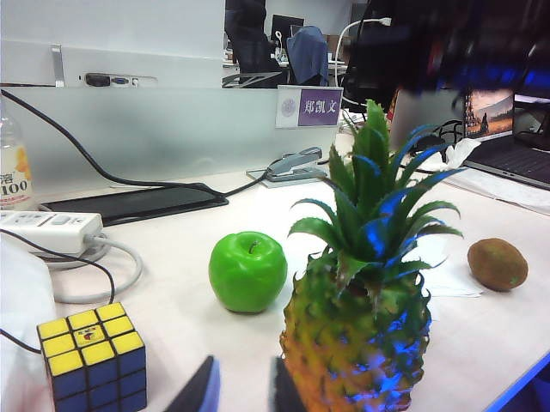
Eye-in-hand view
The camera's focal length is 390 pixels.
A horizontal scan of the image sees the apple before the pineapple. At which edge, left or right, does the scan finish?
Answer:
right
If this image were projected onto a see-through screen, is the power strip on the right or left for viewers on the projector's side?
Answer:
left
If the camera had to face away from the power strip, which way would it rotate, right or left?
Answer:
right
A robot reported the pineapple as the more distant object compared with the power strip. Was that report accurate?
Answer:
no
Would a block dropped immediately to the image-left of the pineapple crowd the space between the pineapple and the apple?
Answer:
yes
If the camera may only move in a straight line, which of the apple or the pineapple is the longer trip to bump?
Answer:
the apple
